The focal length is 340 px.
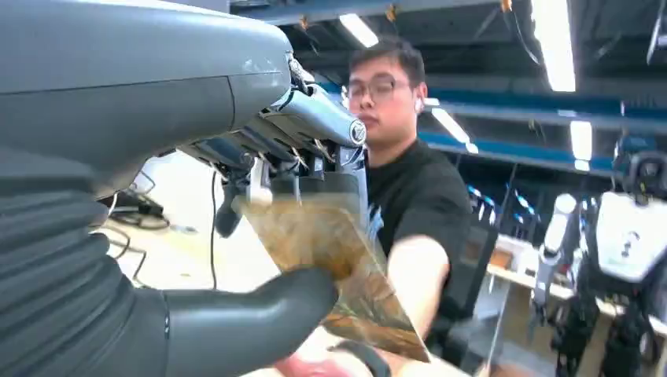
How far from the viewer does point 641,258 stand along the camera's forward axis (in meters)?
1.26

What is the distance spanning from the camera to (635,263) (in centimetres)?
127.0

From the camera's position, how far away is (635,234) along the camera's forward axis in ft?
4.17

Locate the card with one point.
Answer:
(338, 268)

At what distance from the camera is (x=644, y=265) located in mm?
1256
